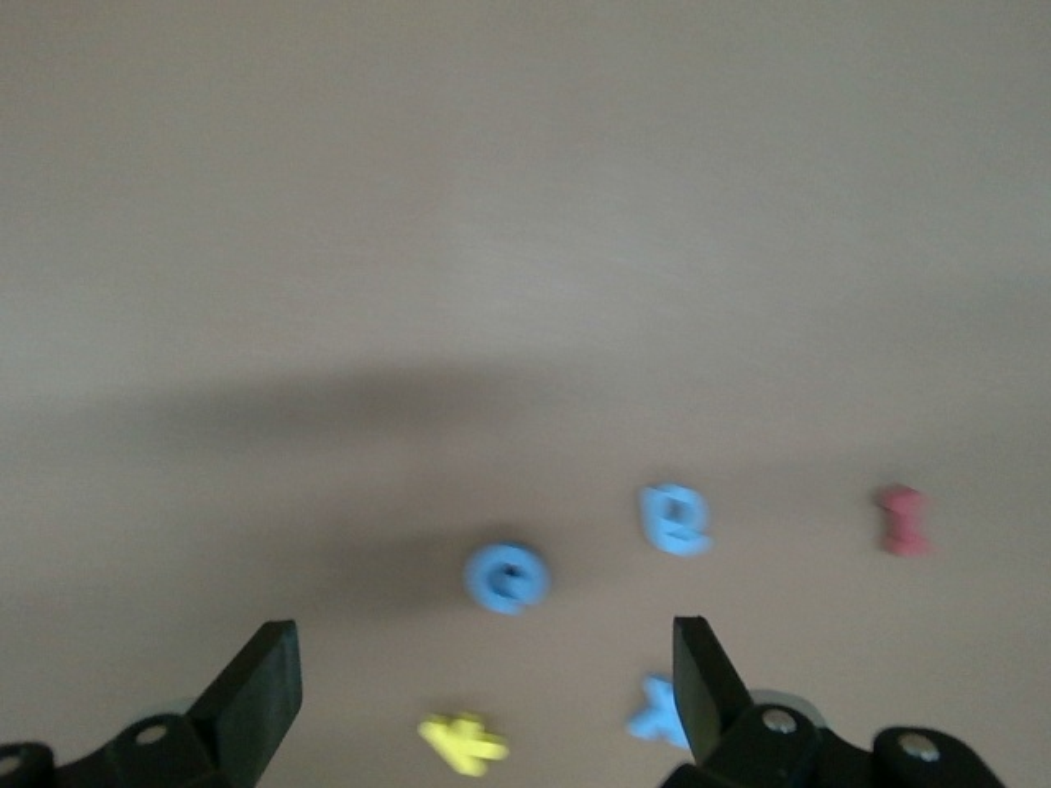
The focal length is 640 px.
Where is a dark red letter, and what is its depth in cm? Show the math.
Position in the image: (902, 519)
Edge pixels: (900, 486), (908, 554)
Span in pixels = sqrt((908 - 900)**2 + (554 - 486)**2) = 68 px
Physical span ~ 3.4 cm
Distance from the camera = focal length * physical span / span in pixels = 640 * 3.4 / 68 = 32.0 cm
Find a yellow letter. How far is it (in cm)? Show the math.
Position in the image: (462, 744)
Edge pixels: (443, 760), (481, 721)
Span in pixels = sqrt((481 - 443)**2 + (760 - 721)**2) = 54 px
Physical span ~ 2.7 cm
Distance from the camera = focal length * physical span / span in pixels = 640 * 2.7 / 54 = 32.0 cm
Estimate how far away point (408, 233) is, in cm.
28.5
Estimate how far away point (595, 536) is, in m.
0.304
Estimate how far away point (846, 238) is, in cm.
29.6
